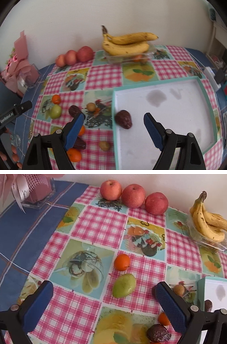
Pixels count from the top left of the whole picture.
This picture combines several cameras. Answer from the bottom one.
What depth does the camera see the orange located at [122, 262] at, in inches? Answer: 9.2in.
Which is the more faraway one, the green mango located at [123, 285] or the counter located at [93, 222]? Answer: The counter.
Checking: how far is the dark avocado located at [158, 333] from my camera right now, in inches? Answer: 6.3in.
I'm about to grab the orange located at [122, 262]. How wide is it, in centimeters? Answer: 3.2cm.
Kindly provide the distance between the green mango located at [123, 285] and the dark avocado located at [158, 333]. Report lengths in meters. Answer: 0.114m.
